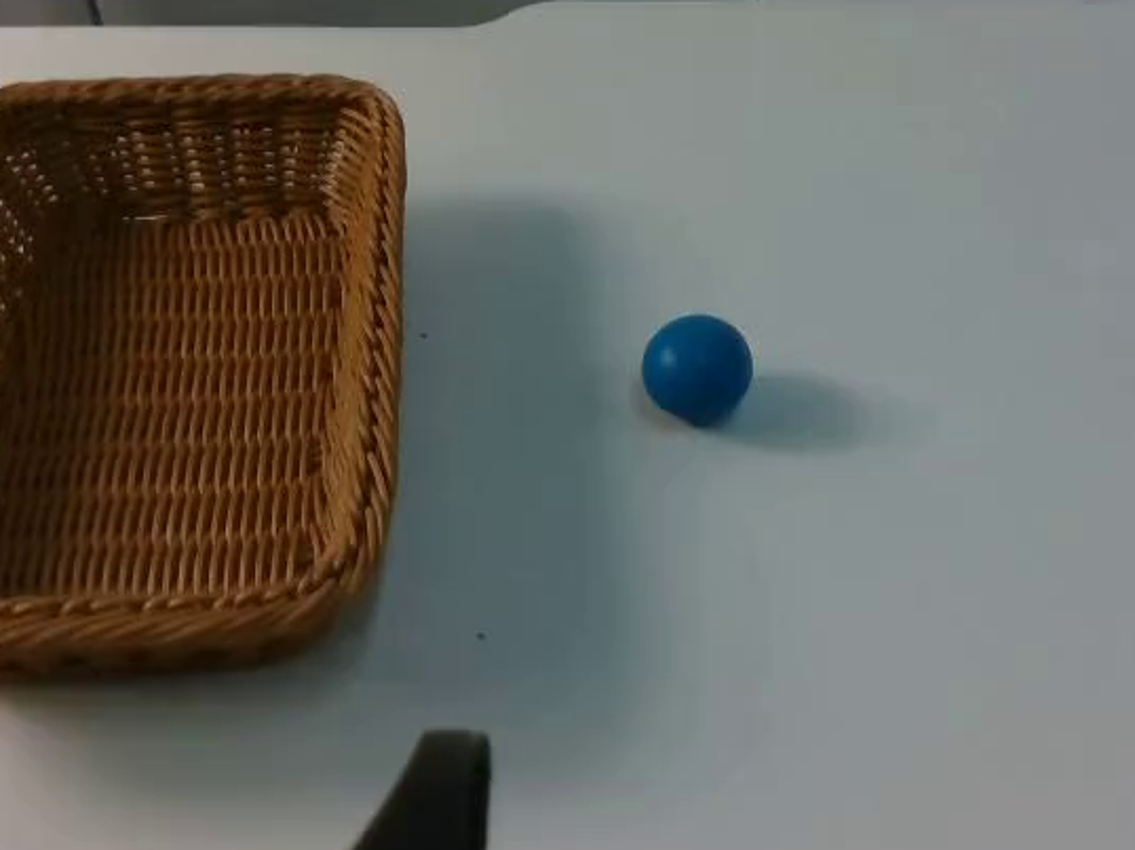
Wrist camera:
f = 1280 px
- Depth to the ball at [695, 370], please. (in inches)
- Approximately 19.5 inches.
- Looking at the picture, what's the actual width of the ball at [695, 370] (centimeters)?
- Approximately 4.2 centimeters.
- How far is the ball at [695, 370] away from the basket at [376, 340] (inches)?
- Approximately 4.8 inches.
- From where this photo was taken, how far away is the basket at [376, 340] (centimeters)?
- Approximately 46.6 centimeters.
